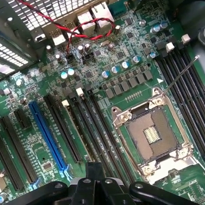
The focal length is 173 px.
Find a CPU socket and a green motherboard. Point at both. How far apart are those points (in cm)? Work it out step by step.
CPU socket: at (153, 138), depth ≈ 21.4 cm
Green motherboard: at (115, 47), depth ≈ 21.5 cm
Difference in the image plane ≈ 12.3 cm
Depth difference = 21.5 − 21.4 = 0.1 cm
Distance = √(difference in the image plane² + depth difference²) = √(12.3² + 0.1²) = 12.3 cm
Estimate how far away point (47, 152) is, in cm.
21.8
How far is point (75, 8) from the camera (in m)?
0.177
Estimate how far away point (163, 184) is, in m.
0.216
